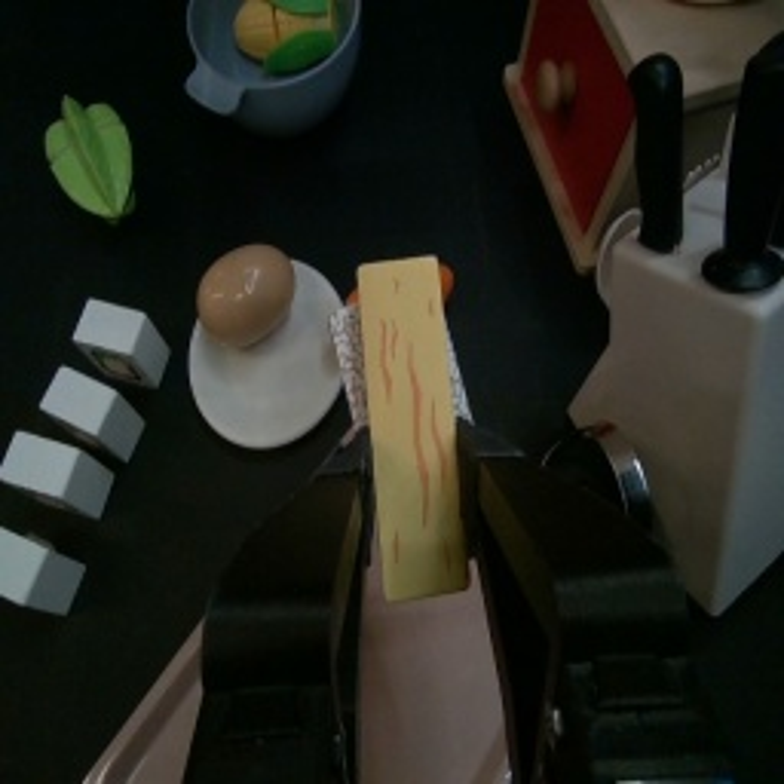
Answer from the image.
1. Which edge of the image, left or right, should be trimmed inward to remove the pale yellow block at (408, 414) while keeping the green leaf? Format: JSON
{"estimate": "right"}
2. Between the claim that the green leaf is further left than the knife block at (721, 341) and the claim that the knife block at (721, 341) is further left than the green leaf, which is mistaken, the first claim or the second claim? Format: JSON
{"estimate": "the second claim"}
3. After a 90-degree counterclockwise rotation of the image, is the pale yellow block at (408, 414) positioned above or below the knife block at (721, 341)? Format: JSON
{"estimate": "below"}
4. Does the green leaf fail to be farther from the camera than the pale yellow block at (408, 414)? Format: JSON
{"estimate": "no"}
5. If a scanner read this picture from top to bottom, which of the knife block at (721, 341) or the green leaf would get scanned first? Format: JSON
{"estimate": "the green leaf"}
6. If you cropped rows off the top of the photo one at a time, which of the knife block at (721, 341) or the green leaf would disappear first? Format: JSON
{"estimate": "the green leaf"}
